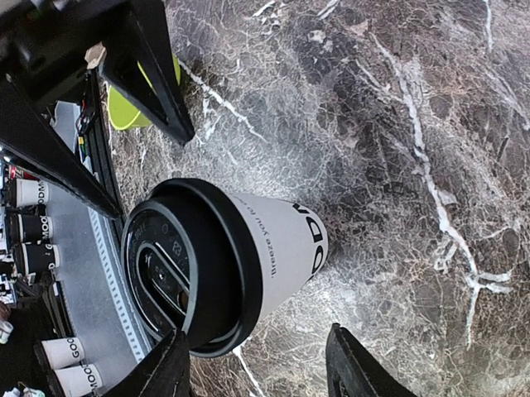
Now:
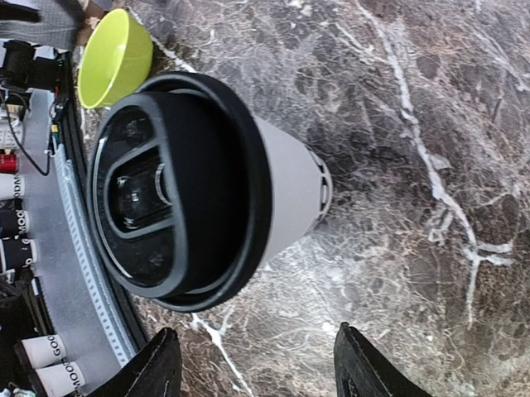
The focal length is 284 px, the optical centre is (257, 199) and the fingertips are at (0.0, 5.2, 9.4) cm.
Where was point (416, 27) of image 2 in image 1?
[430, 67]
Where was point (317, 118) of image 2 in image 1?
[336, 153]
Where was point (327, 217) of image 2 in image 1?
[343, 245]
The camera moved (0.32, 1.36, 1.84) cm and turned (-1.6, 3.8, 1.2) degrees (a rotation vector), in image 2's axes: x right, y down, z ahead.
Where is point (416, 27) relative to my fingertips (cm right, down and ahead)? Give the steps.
Same point in image 1: (430, 67)
Lens distortion: too large to triangulate
Depth ≈ 13.8 cm
Right of the camera ≈ 10.1 cm
Down from the camera ≈ -10.9 cm
From the fingertips = (right, down, depth) − fingertips = (10.1, -10.9, 13.8) − (0.0, 5.2, 9.4) = (10.1, -16.1, 4.4) cm
Would the fingertips close on that exact spot? no
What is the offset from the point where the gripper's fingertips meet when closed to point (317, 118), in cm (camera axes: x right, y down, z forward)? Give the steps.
Same point in image 1: (336, 153)
Lens distortion: small
With the camera's turn undone = (336, 153) rotated by (1.6, -3.8, -1.2) degrees = (315, 144)
Parallax in y = 144 − 118 = 26 px
Pixels from centre = 144 − 199 = -55 px
Depth = (focal length × move down − pixels from centre × move ahead) ÷ parallax = (284 × 1.36 − (-55) × 1.84) ÷ 26 = (386.24 − (-101.2)) ÷ 26 = 487.44 ÷ 26 = 18.7 cm
Right of the camera ≈ 4.1 cm
Down from the camera ≈ -5.5 cm
From the fingertips = (right, down, depth) − fingertips = (4.1, -5.5, 18.7) − (0.0, 5.2, 9.4) = (4.1, -10.7, 9.3) cm
Would the fingertips close on that exact spot? no
